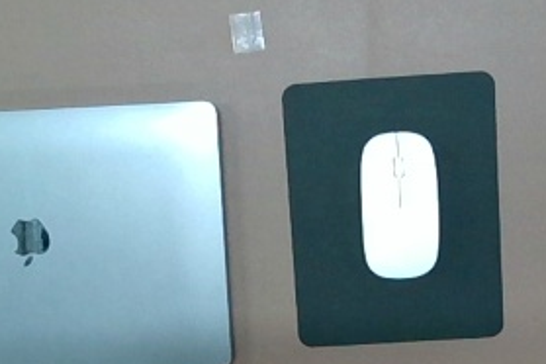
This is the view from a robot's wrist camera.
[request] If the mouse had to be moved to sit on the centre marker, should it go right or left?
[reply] left
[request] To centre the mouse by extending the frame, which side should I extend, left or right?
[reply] right
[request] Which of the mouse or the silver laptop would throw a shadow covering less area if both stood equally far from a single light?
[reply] the mouse
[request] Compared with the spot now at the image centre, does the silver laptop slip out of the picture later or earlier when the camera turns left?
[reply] later
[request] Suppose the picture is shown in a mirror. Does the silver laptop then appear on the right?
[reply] yes
